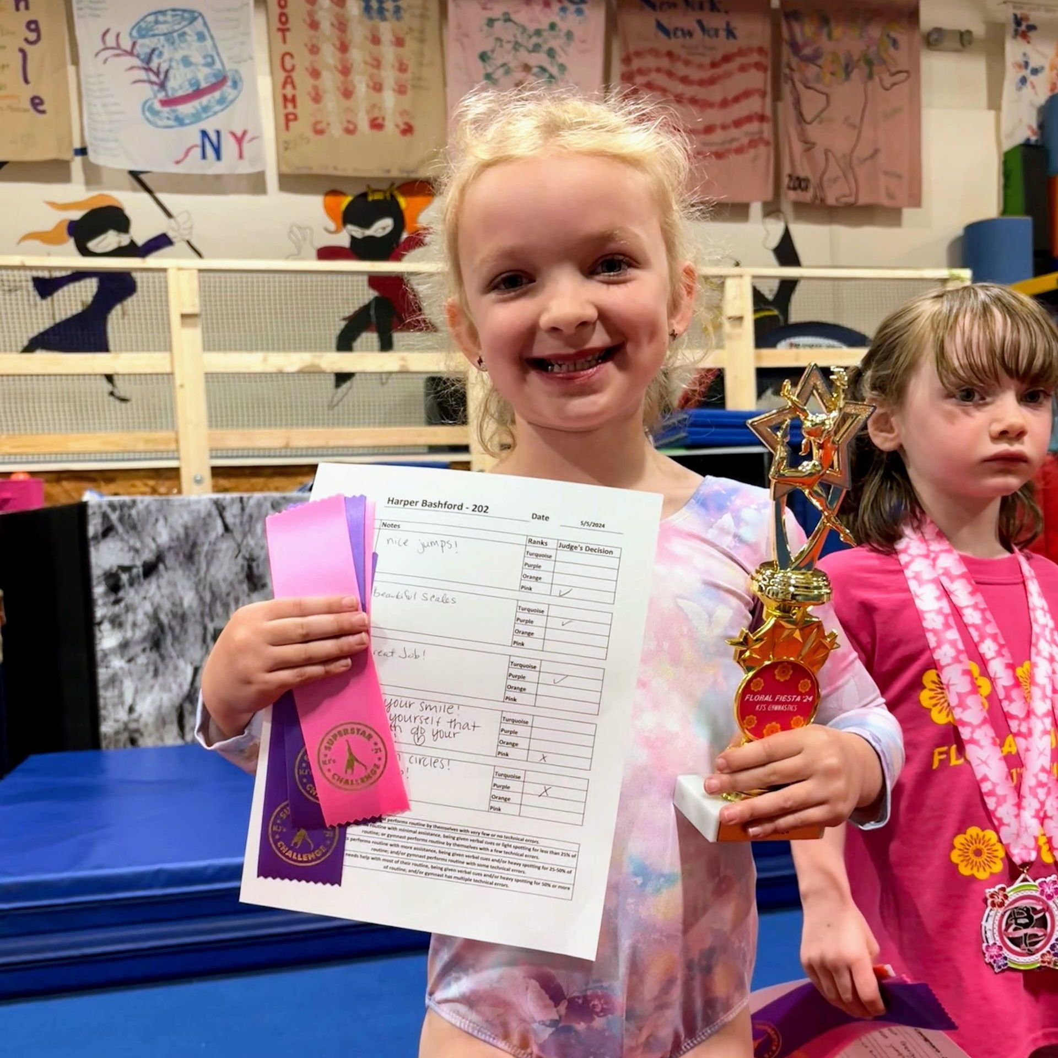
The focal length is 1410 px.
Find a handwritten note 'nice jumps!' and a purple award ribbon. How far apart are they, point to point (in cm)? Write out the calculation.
Handwritten note 'nice jumps!': pixel (492, 705), depth ≈ 86.1 cm
Purple award ribbon: pixel (278, 813), depth ≈ 85.2 cm
Offset across the image ≈ 14.4 cm
Depth offset = 86.1 − 85.2 = 0.9 cm
Total distance = √(offset across the image² + depth offset²) = √(14.4² + 0.9²) = 14.4 cm
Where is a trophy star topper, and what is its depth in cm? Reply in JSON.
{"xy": [819, 462], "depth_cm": 84.5}
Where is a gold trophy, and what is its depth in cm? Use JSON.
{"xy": [788, 584], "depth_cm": 84.3}
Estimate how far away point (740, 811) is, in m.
0.818
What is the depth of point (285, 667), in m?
0.845
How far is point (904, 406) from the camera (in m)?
1.220
